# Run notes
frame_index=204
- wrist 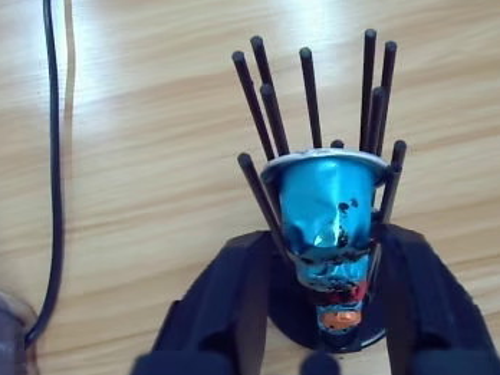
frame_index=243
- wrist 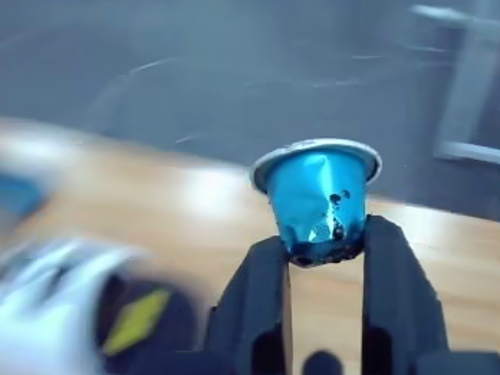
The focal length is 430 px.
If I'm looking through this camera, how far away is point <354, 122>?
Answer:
~1938 mm.
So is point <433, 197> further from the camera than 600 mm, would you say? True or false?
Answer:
True.
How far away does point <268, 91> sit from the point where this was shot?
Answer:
~2123 mm.
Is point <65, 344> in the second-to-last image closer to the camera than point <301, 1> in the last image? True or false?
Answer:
True.
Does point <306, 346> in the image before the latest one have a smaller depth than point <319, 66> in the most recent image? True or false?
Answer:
True.
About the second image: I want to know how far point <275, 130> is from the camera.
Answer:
~1926 mm.
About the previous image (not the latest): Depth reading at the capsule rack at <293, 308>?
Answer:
~287 mm.
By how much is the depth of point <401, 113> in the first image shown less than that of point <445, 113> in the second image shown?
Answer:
1625 mm.
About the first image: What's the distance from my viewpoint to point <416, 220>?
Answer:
~303 mm.
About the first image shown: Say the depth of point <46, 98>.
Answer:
~417 mm.
